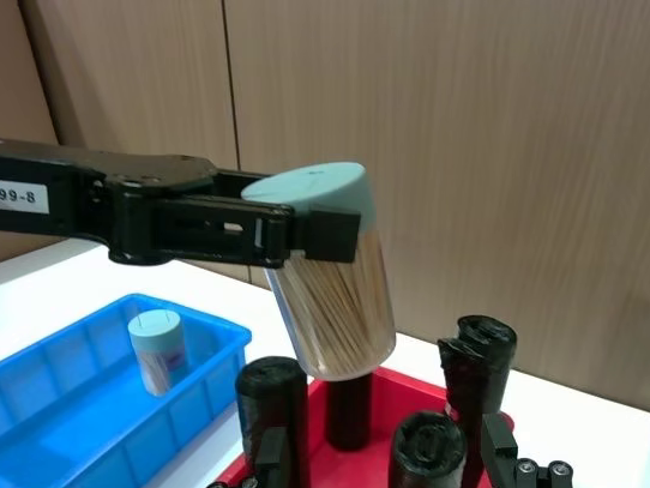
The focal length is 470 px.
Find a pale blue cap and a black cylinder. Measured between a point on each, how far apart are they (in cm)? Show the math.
Pale blue cap: pixel (156, 329), depth: about 47.0 cm
Black cylinder: pixel (428, 449), depth: about 25.4 cm
Difference across the image: about 25.1 cm
Depth difference = 47.0 - 25.4 = 21.6 cm
Straight-line distance = sqrt(difference across the image^2 + depth difference^2) = sqrt(25.1^2 + 21.6^2) = 33.1 cm
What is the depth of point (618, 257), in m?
0.47
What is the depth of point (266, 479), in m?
0.14
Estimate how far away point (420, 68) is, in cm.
48.4
